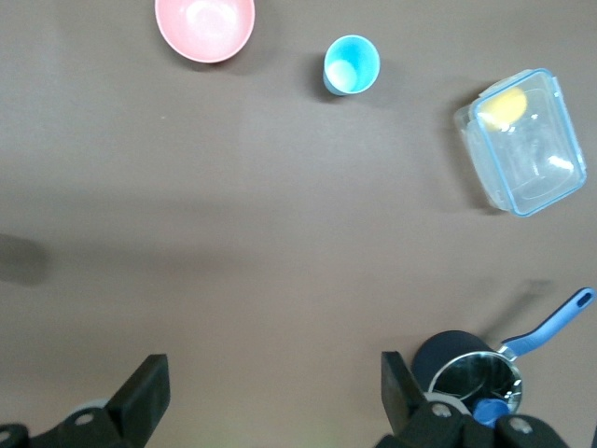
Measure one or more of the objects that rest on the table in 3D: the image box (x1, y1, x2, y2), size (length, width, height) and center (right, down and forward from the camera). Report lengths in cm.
1. blue cup: [324, 35, 381, 96], [8.1, 7.6, 5.2], [7.7, -23.4, 54.5] cm
2. clear plastic container: [455, 69, 586, 217], [20.4, 15.3, 8.0], [34.9, -12.7, 57.1] cm

